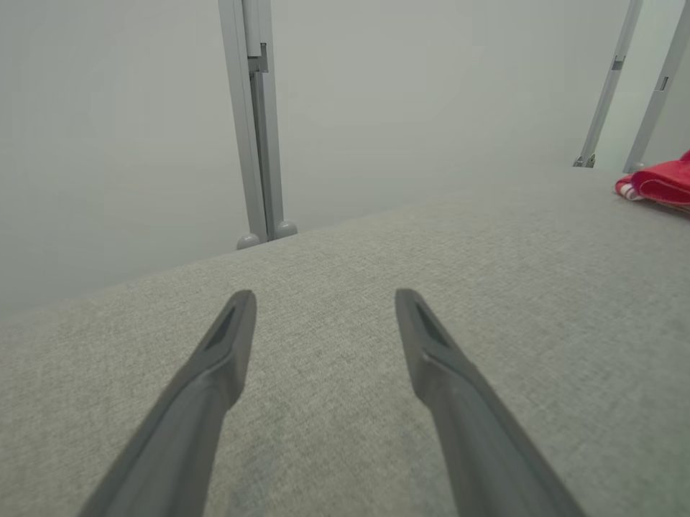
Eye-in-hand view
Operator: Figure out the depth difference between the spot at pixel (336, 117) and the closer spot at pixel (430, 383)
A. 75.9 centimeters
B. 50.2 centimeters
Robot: B
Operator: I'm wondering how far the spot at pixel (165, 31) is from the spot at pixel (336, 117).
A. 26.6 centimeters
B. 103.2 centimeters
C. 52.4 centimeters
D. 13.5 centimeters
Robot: A
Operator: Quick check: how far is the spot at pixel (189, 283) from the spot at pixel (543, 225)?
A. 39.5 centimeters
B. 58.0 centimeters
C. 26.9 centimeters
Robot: C
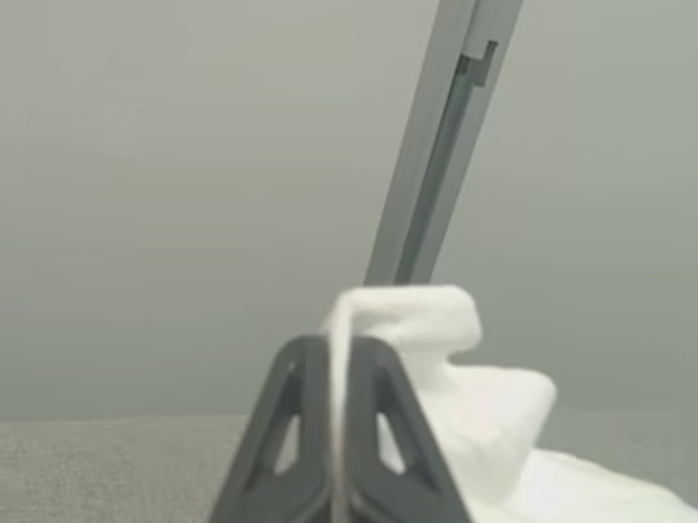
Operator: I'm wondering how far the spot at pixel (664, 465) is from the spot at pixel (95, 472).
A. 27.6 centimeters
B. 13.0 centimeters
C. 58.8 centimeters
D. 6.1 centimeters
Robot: A
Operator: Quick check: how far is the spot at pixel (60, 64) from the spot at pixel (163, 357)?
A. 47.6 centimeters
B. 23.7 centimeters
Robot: B
